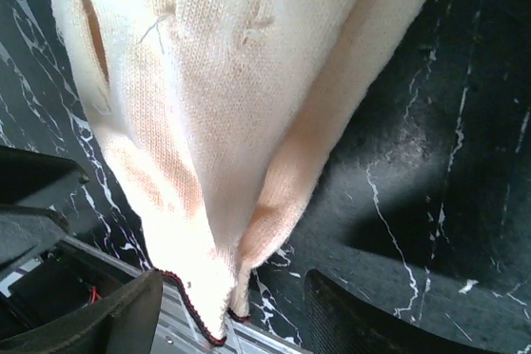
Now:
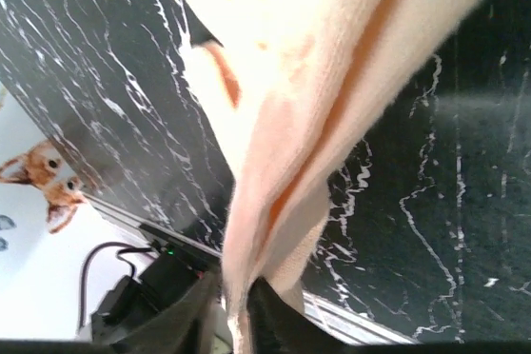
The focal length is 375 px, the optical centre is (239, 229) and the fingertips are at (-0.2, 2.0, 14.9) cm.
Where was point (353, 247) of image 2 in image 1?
[290, 245]
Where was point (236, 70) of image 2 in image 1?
out of view
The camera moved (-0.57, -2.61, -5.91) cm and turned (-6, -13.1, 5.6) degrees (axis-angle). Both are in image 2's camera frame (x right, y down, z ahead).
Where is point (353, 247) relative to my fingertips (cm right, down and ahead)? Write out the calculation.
Same point in image 1: (290, 245)
Lens distortion: small
Corrected for the turn = (290, 245) rotated by (6, 13.1, -5.6) degrees = (381, 196)
Parallax in y = 196 - 247 = -51 px
Pixels from centre = 196 - 229 = -33 px
Depth = (focal length · move down - pixels from centre · move ahead) / parallax = (375 · (-2.61) - (-33) · (-5.91)) / (-51) = (-978.75 - 195.03) / (-51) = -1173.78 / (-51) = 23.0 cm
Right of the camera = (x - centre x) · depth / focal length = (353 - 239) · 23.0 / 375 = 7.0 cm
Down from the camera = (y - centre y) · depth / focal length = (247 - 229) · 23.0 / 375 = 1.1 cm
Offset = (right, down, depth) - fingertips = (7.0, 1.1, 23.0) - (-0.2, 2.0, 14.9) = (7.2, -0.9, 8.1) cm
Between the fingers? no
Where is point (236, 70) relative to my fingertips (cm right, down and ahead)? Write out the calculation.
Same point in image 1: out of view, so can't triangulate
Estimated depth ≈ 16.8 cm
Right of the camera = (x - centre x) · depth / focal length = (236 - 239) · 16.8 / 375 = -0.1 cm
Down from the camera = (y - centre y) · depth / focal length = (70 - 229) · 16.8 / 375 = -7.1 cm
Offset = (right, down, depth) - fingertips = (-0.1, -7.1, 16.8) - (-0.2, 2.0, 14.9) = (0.1, -9.1, 1.9) cm
Between the fingers? no
